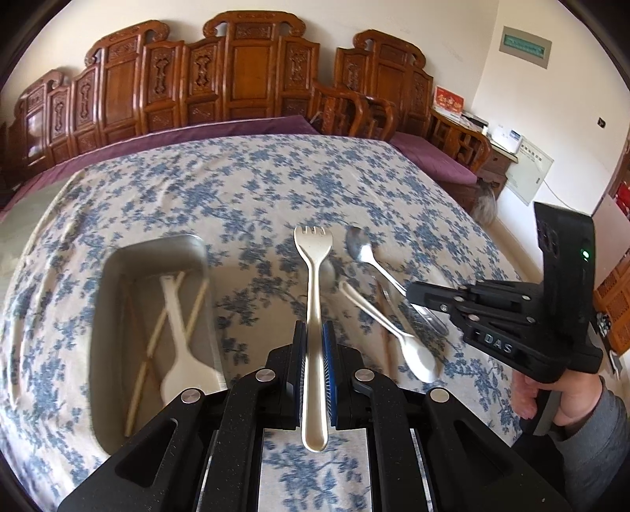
Prompt: distance camera the surface at (297, 106)
(Unit: centimetres)
Response: It's roughly 106.6 centimetres from the lens.

Prompt: Compute the depth of the surface at (382, 195) in camera coordinates. (Unit: centimetres)
Response: Close to 44.4 centimetres.

Prompt: Estimate how far from the lens the surface at (291, 159) is. (Unit: centimetres)
Response: I'd say 49.1 centimetres.

Prompt: Looking at this photo, would you say the surface at (229, 267) is nearer to the camera than the surface at (441, 81)? (Y/N)
Response: Y

Prompt: Pick the farther one: the surface at (214, 252) or the surface at (117, 183).
Response: The surface at (117, 183) is further away.

Prompt: Measure the surface at (291, 159) to the surface at (214, 252), straight line. (Unit: centimetres)
Response: roughly 30.8 centimetres

